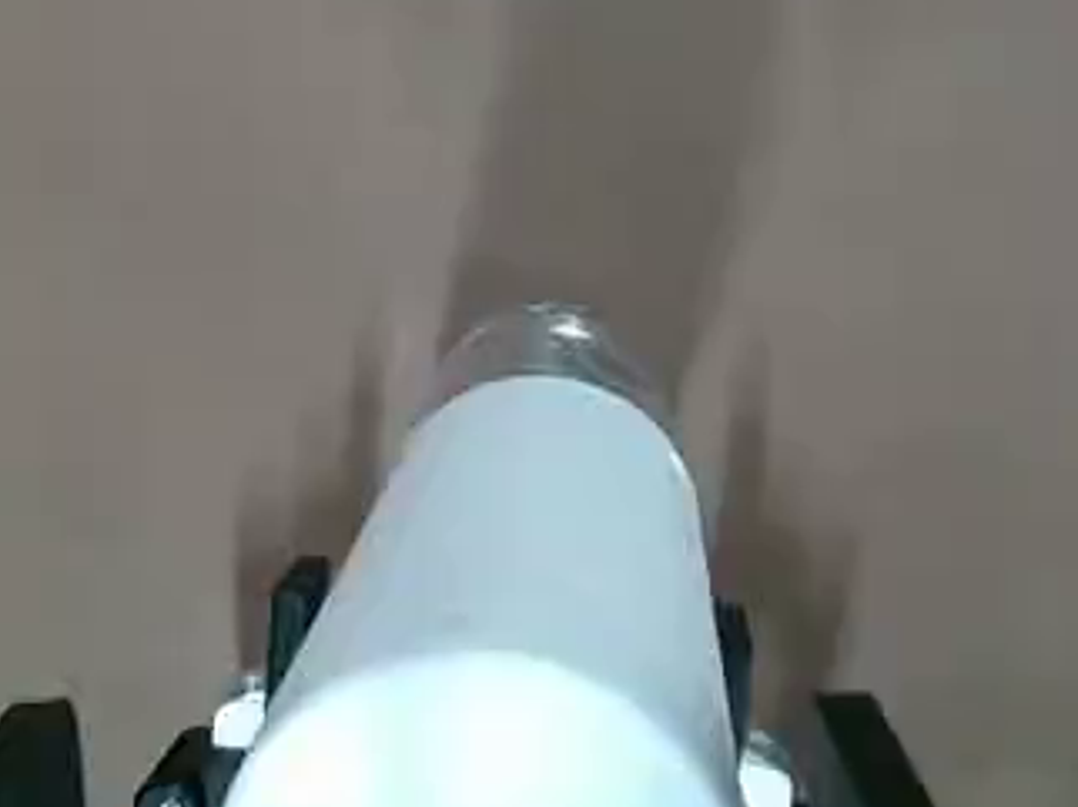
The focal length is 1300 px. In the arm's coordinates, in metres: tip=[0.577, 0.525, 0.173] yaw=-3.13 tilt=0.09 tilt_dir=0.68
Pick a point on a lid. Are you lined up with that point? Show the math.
Lid: at (490, 781)
Where the gripper would land: (455, 707)
Error right in the picture ~ 0.006 m
Error up in the picture ~ 0.004 m
Picture right, in the arm's axes = (cos(yaw), sin(yaw)) = (cos(-3.13), sin(-3.13)) = (-1.000, -0.012)
Picture up, in the arm's axes = (-sin(yaw), cos(yaw)) = (0.012, -1.000)
Move = error right * picture right + error up * picture up = 0.006 * (-1.000, -0.012) + 0.004 * (0.012, -1.000) = (-0.006, -0.004) m
Goal = tip + move = (0.577, 0.525) + (-0.006, -0.004) = (0.571, 0.521) m
Length of the move = sqrt((-0.006)**2 + (-0.004)**2) = 0.007 m
Lined up (within 0.02 m)? 0.007 < 0.02, so yes
